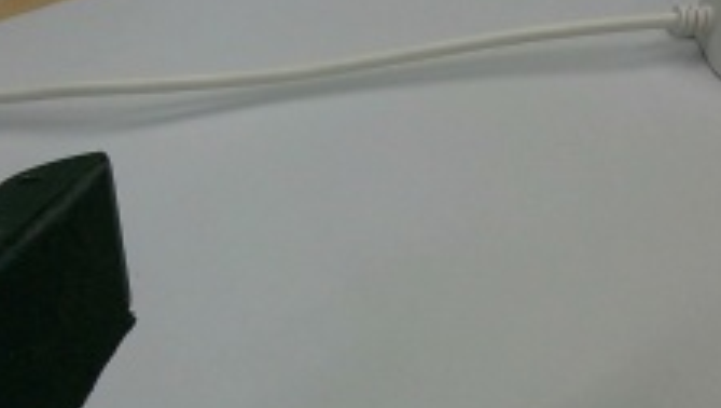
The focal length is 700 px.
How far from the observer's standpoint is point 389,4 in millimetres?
412

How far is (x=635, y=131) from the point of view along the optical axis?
0.955ft

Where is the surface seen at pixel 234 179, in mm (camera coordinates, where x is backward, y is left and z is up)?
(-294, 52, 10)

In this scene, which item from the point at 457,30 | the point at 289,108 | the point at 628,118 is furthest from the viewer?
the point at 457,30

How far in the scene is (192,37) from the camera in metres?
0.41

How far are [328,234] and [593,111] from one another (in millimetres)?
133

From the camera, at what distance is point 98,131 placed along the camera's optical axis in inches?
13.19

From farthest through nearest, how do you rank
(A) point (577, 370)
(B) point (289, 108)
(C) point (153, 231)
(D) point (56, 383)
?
(B) point (289, 108)
(C) point (153, 231)
(A) point (577, 370)
(D) point (56, 383)

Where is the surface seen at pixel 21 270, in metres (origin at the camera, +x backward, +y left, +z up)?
(-0.074, 0.035, -0.007)

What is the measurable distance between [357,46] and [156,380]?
8.55 inches

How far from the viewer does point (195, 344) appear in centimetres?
22.8

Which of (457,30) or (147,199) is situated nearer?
(147,199)

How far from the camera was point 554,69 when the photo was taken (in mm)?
336

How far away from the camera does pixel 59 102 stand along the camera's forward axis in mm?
361

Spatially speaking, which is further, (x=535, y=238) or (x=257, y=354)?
(x=535, y=238)

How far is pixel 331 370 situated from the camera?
0.700ft

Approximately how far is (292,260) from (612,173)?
12.9 cm

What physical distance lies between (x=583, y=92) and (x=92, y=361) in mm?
275

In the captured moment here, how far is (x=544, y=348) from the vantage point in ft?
0.69

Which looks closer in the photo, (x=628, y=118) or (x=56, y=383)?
(x=56, y=383)

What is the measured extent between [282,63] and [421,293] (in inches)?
7.08

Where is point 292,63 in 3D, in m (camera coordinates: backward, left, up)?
(-0.368, 0.035, 0.073)

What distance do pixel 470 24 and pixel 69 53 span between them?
226 millimetres
